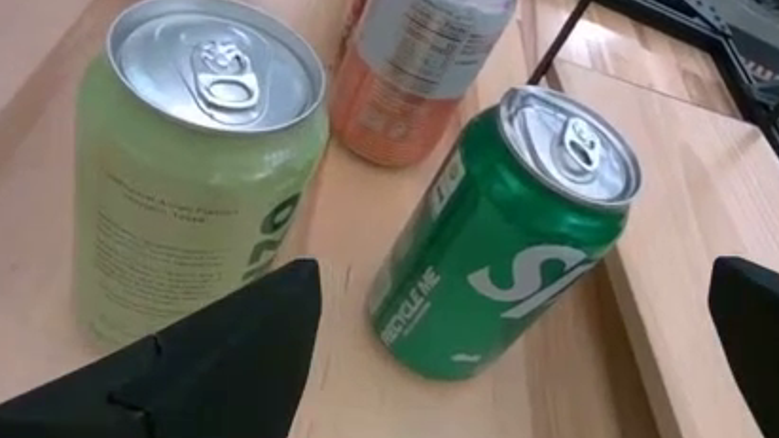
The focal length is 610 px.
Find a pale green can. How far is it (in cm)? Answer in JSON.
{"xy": [201, 114], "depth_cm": 15.1}
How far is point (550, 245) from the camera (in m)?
0.198
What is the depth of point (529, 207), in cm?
19.5
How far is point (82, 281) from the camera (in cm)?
19.5
